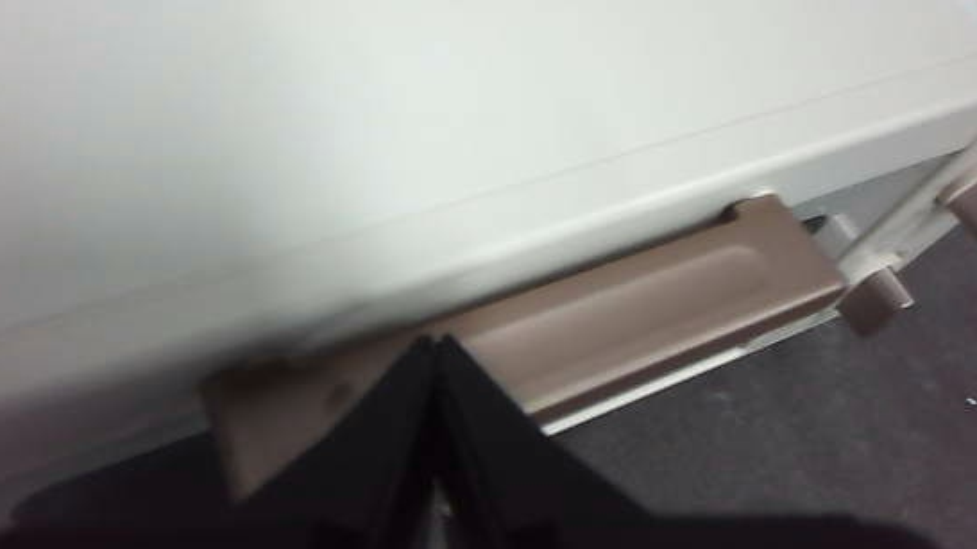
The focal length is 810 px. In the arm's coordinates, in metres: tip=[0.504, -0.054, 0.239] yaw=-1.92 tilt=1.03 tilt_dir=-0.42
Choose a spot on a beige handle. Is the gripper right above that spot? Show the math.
Beige handle: at (602, 331)
Spot straight below the gripper: (429, 434)
Gap right in the image ≈ 0.036 m
Gap up in the image ≈ 0.027 m
Image right, in the arm's axes = (cos(yaw), sin(yaw)) = (cos(-1.92), sin(-1.92)) = (-0.342, -0.940)
Image up, in the arm's axes = (-sin(yaw), cos(yaw)) = (0.940, -0.342)
Move = gap right × image right + gap up × image up = 0.036 × (-0.342, -0.940) + 0.027 × (0.940, -0.342) = (0.013, -0.043) m
New position = tip + move = (0.504, -0.054) + (0.013, -0.043) = (0.517, -0.097) m
Length of the move = √(0.013² + (-0.043)²) = 0.045 m
Lined up (within 0.02 m)? 0.045 ≥ 0.02, so no
